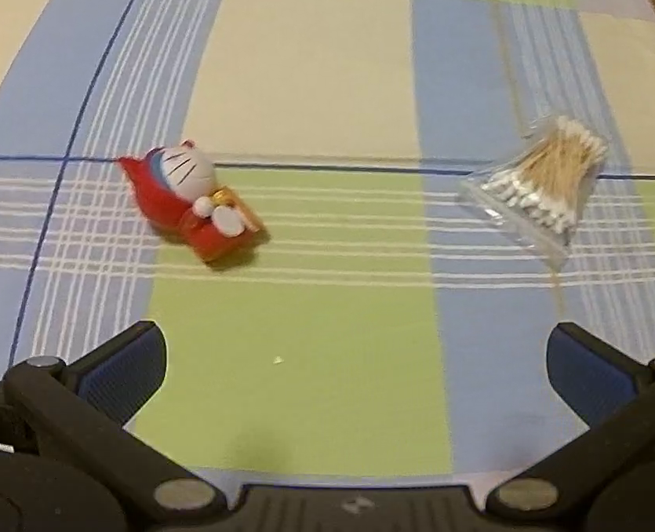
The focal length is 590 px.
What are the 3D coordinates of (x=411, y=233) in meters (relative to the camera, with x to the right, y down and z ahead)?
(0.046, -0.018, 0.324)

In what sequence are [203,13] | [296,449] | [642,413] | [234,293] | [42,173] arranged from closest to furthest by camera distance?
[642,413], [296,449], [234,293], [42,173], [203,13]

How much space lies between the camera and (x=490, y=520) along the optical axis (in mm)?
61

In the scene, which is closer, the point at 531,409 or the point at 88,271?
the point at 531,409

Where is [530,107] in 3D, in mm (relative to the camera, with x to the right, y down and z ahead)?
(139, -106, 373)

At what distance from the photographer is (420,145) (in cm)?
35.3

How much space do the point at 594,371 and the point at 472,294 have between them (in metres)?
0.197

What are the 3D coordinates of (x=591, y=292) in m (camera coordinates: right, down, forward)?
(0.149, 0.018, 0.310)

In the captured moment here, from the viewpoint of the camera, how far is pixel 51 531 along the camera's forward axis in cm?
5.5

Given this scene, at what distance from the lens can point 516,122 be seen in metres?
0.366

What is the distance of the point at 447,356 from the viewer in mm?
290

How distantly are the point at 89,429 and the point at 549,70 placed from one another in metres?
0.407

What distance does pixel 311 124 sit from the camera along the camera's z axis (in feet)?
1.173

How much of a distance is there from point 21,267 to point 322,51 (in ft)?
0.801

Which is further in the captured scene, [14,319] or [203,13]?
[203,13]

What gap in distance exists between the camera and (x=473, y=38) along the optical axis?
403 mm

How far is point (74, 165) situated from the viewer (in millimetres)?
334

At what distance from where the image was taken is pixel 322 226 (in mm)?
324

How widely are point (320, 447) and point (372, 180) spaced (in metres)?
0.156

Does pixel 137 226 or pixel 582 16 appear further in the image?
pixel 582 16

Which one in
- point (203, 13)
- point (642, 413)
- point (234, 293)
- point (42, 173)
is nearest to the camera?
point (642, 413)

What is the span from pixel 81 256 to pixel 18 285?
4.1 cm

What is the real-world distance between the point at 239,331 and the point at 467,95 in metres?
0.218
